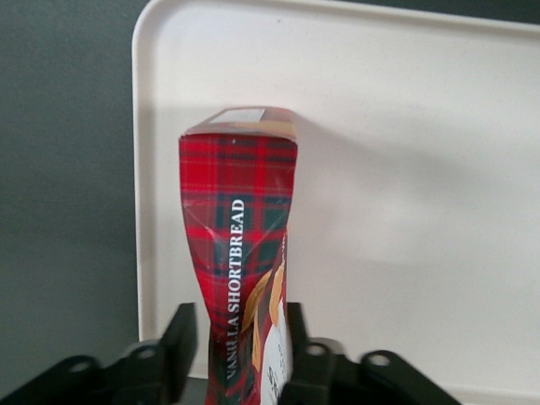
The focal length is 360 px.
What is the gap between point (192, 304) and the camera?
154 mm

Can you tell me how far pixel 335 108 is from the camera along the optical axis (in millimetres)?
216

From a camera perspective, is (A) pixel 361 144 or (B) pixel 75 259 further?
(B) pixel 75 259

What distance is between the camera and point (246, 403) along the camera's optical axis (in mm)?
147

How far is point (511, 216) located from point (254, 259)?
7.87 inches

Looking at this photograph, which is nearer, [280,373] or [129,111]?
[280,373]

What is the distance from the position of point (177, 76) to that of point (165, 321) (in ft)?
0.579

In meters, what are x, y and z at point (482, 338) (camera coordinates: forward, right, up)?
(0.276, 0.162, -0.103)

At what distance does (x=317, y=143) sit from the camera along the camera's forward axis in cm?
22.4

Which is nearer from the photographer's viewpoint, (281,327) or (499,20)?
(281,327)

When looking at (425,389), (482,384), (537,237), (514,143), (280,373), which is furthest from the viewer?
(482,384)

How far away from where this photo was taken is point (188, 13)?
0.650 ft

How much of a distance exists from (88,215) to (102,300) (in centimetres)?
6.8

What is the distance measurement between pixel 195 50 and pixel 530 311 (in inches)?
11.57

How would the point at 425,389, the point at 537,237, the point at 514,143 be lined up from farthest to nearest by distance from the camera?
the point at 537,237
the point at 514,143
the point at 425,389

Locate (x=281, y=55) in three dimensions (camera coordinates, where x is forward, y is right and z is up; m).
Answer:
(0.206, 0.007, 0.084)

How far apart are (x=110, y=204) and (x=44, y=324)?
0.120 meters

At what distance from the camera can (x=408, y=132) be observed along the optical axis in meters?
0.222

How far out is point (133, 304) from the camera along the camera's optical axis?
10.52 inches

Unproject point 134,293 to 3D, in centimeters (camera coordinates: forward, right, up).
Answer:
(26.4, -10.0, -6.7)

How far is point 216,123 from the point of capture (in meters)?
0.158

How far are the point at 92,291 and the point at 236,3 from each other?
219mm

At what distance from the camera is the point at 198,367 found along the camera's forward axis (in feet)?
0.916
